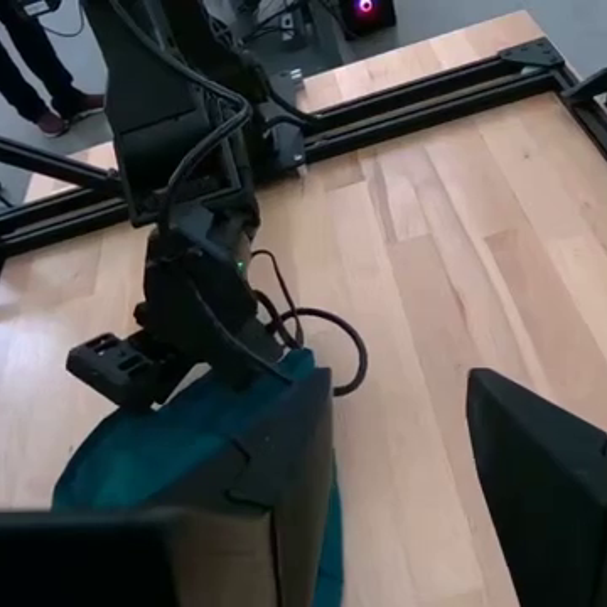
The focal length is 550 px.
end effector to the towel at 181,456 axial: 29 cm
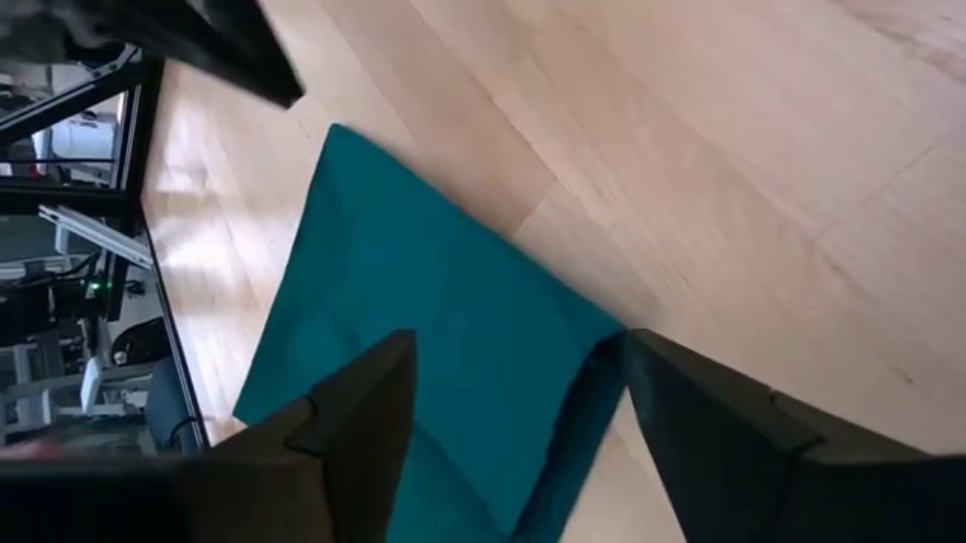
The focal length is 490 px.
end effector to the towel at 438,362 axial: 12 cm
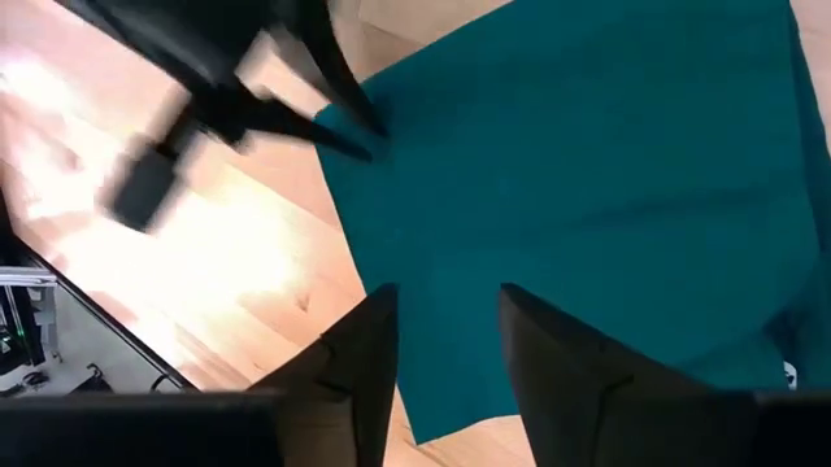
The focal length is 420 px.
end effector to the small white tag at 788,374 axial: 7 cm
